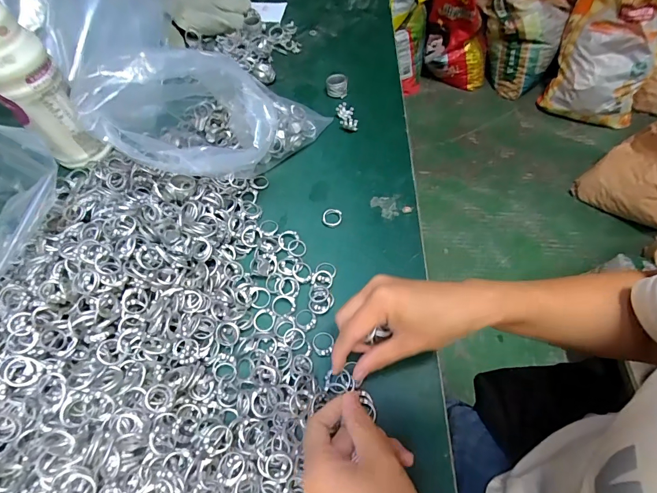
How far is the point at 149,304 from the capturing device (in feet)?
1.072

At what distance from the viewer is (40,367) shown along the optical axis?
0.283 metres

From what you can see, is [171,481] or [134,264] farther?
[134,264]

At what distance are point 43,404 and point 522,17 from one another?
178.9cm

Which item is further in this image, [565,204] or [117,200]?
[565,204]

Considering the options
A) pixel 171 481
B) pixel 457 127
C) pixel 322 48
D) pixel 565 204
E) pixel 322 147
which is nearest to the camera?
pixel 171 481

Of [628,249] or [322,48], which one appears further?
[628,249]

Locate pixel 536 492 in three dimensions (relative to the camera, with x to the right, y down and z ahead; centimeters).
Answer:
(18.1, 21.4, 31.0)

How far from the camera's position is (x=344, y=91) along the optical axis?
0.495m

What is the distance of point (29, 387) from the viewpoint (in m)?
0.279

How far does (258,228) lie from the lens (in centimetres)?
39.4

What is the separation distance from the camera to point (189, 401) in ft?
0.998

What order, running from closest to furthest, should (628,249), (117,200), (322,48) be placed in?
(117,200) → (322,48) → (628,249)

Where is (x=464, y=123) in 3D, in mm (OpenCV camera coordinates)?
(572, -514, 1553)

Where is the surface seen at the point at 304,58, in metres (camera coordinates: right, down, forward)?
(-0.034, -0.275, 0.548)

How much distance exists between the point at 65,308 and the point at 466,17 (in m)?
1.627

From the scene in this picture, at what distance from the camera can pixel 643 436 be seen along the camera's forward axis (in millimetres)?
199

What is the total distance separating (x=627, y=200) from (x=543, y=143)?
41.2 centimetres

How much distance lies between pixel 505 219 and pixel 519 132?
475mm

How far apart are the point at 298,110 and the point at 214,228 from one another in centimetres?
18.7

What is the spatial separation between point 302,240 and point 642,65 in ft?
5.263

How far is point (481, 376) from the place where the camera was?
19.49 inches

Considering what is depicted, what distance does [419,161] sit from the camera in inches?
56.85
